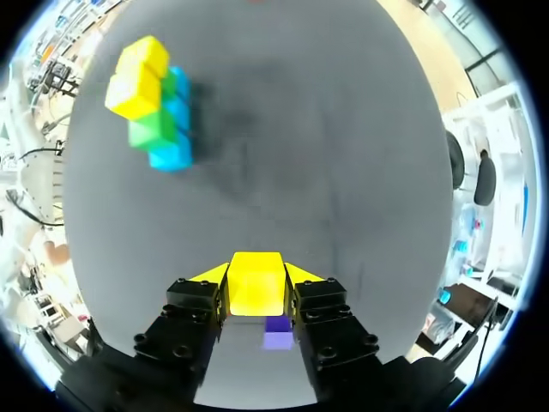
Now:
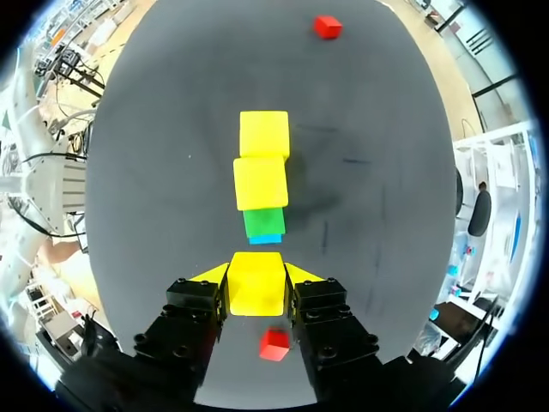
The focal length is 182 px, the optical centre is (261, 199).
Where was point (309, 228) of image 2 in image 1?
[225, 155]
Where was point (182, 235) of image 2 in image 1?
[118, 182]
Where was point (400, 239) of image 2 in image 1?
[364, 171]
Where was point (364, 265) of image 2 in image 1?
[313, 203]
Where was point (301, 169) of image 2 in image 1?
[215, 99]
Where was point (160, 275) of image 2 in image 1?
[106, 227]
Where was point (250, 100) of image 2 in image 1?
[176, 59]
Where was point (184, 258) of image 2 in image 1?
[119, 205]
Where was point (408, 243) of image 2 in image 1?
[381, 177]
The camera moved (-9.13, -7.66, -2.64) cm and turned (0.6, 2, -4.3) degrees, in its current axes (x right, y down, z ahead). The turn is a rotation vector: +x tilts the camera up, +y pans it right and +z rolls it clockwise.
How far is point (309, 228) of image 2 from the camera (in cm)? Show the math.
Same point in image 1: (225, 155)
Lens distortion: small
Corrected for the turn = (225, 155) rotated by (-0.6, -2, 4.3) degrees = (222, 154)
Shift in x = 222 - 309 = -87 px
Pixels from centre = 222 - 261 = -39 px
Depth = (focal length * move right - pixels from centre * move ahead) / shift = (182 * (-9.13) - (-39) * (-2.64)) / (-87) = (-1661.66 - 102.96) / (-87) = -1764.62 / (-87) = 20.3 cm
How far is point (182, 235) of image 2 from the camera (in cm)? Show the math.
Same point in image 1: (118, 182)
Lens distortion: too large to triangulate
Estimated depth ~ 19.9 cm
